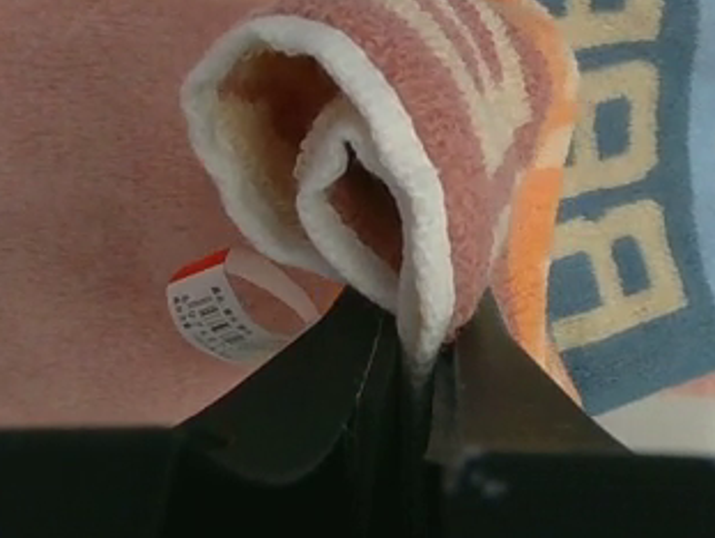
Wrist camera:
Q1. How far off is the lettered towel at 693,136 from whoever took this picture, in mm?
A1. 227 mm

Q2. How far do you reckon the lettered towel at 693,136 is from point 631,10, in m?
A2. 0.039 m

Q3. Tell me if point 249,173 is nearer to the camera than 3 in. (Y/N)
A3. N

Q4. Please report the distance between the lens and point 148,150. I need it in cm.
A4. 21.2 cm

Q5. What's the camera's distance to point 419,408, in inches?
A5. 3.7 in

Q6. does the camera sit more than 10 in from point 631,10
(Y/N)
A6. N

